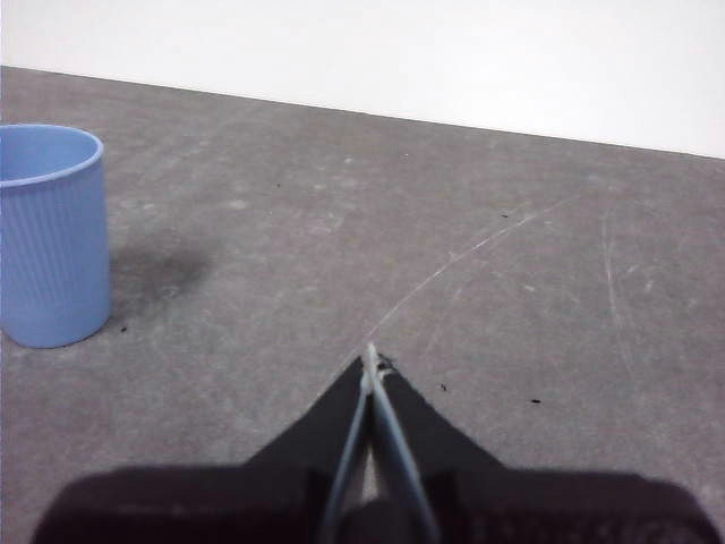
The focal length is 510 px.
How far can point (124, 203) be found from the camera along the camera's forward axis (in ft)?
1.440

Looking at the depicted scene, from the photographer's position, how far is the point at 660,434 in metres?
0.278

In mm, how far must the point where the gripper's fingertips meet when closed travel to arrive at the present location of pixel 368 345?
185

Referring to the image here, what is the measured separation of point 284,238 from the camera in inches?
16.37

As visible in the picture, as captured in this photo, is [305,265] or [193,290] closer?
[193,290]

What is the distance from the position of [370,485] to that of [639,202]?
0.448 metres

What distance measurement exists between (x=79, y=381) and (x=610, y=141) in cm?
68.5

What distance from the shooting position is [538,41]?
64.7cm

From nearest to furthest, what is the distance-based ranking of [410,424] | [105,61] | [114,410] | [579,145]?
[410,424], [114,410], [579,145], [105,61]

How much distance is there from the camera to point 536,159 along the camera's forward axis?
2.058 ft

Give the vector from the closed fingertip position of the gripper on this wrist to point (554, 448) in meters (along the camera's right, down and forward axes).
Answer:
(0.095, 0.066, 0.131)

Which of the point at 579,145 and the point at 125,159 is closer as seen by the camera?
the point at 125,159

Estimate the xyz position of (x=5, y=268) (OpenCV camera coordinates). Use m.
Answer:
(-0.179, -0.001, 0.250)

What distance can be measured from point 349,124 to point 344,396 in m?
0.611

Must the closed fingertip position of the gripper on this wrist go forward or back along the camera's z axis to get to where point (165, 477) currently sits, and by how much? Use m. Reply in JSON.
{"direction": "back", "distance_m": 0.078}

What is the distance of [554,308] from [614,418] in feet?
0.323

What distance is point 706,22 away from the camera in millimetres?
610

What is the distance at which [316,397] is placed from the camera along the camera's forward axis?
0.279m

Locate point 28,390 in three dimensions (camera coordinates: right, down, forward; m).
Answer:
(-0.176, 0.062, 0.264)

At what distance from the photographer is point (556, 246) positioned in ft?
1.455

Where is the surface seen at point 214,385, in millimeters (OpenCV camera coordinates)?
(-85, 63, 279)

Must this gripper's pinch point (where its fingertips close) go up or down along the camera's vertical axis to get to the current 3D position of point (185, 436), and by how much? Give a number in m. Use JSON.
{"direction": "down", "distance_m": 0.055}

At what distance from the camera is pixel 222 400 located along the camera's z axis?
0.271m

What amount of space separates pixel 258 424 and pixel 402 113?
21.91 inches

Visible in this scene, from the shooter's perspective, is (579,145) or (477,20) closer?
(477,20)

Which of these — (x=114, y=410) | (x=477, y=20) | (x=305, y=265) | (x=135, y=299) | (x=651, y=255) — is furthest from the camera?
(x=477, y=20)

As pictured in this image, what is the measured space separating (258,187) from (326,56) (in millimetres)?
295
